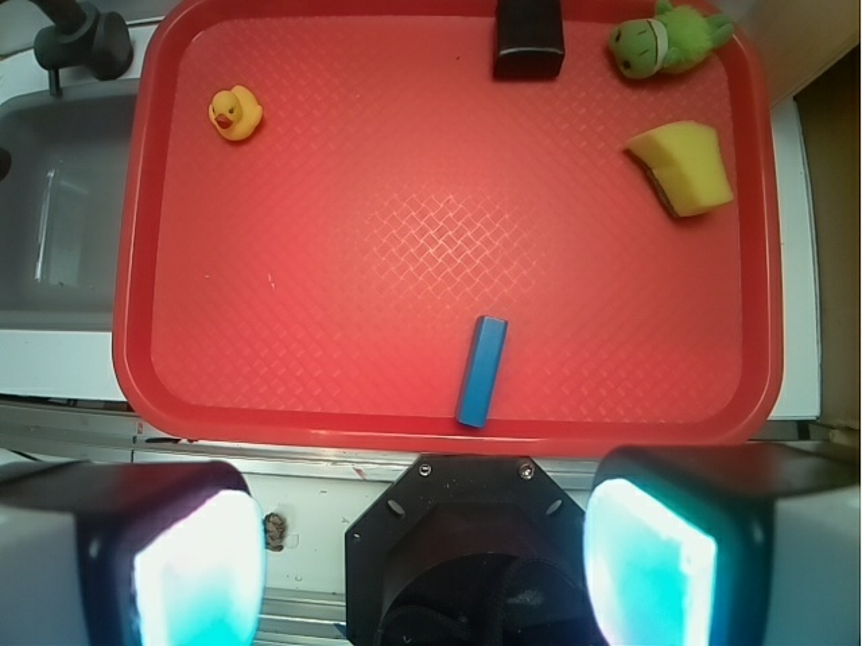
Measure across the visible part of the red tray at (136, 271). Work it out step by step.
Actual size ≈ 41.2 cm
Opposite edges: (123, 228), (776, 228)
Size in the image = 776 - 123 = 653 px
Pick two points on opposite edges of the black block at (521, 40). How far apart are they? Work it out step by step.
Actual size ≈ 4.1 cm
Opposite edges: (496, 40), (563, 40)
Size in the image = 563 - 496 = 67 px
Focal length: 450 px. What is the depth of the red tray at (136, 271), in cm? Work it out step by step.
Depth = focal length × actual size / size in the image = 450 × 41.2 / 653 = 28.4 cm
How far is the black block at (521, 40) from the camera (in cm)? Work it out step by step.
Depth = focal length × actual size / size in the image = 450 × 4.1 / 67 = 27.5 cm
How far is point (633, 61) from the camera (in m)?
0.26
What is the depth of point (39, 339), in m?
0.29
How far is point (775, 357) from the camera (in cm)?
25.3
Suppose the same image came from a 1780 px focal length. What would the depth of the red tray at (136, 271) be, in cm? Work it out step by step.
Depth = focal length × actual size / size in the image = 1780 × 41.2 / 653 = 112.3 cm
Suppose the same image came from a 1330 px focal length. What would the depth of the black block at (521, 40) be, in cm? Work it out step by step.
Depth = focal length × actual size / size in the image = 1330 × 4.1 / 67 = 81.4 cm
